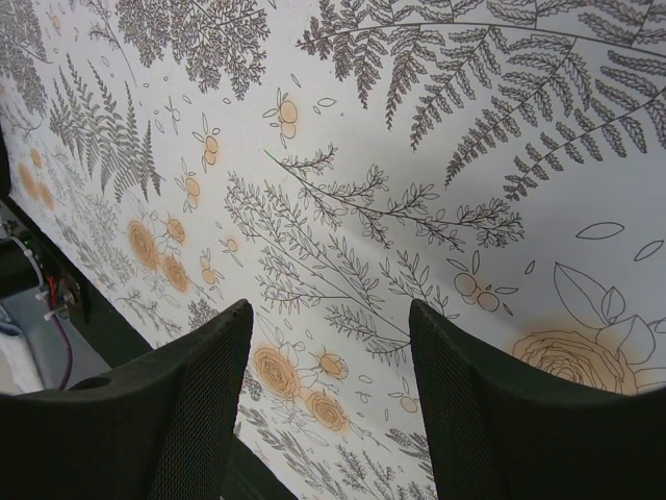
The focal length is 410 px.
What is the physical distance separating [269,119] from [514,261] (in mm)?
123

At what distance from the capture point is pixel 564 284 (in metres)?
0.136

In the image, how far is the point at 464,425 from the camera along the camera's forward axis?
0.279 ft

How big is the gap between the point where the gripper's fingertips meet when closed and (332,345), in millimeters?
77

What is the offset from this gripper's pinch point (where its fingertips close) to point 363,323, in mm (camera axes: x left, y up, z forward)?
(-16, -14, 51)

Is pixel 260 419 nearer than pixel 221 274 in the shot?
No

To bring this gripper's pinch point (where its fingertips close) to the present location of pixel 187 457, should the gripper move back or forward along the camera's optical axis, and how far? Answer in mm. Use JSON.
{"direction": "back", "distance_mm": 65}

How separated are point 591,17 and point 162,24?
0.196m

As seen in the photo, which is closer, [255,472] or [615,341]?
[615,341]

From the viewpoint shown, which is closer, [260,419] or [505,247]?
[505,247]

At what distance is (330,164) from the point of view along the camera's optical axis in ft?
0.581

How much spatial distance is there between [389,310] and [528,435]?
130mm

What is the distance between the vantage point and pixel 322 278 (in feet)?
0.677

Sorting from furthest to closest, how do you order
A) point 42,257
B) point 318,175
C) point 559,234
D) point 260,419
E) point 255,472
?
point 42,257, point 255,472, point 260,419, point 318,175, point 559,234

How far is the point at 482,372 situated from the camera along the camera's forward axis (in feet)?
0.269

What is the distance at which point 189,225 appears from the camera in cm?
26.3

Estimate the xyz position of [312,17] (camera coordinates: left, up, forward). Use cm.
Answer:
(0.8, 9.2, 15.7)

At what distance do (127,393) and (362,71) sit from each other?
133 mm

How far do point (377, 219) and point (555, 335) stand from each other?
0.080m

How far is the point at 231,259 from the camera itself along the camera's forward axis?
249 mm

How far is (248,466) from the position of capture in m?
0.345

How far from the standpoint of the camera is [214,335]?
10.6 cm

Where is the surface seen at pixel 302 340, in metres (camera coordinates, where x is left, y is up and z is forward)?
(0.018, -0.049, 0.235)

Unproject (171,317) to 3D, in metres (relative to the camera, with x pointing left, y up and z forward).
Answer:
(0.132, -0.051, 0.331)

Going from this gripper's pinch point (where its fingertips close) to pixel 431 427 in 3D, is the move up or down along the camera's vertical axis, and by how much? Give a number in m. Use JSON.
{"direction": "down", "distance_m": 0.030}

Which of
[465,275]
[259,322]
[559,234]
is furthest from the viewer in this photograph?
[259,322]
